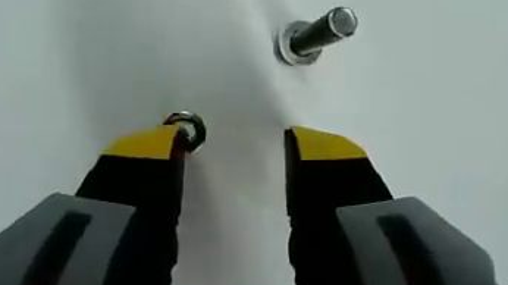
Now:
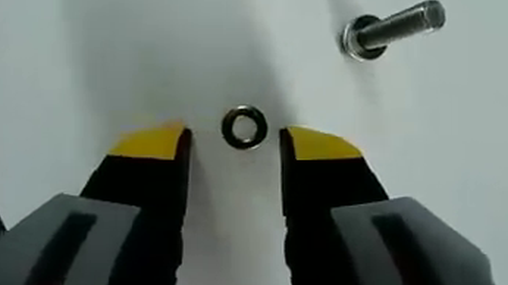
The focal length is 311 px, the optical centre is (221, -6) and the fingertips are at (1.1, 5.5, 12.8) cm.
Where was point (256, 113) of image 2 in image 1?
[195, 118]
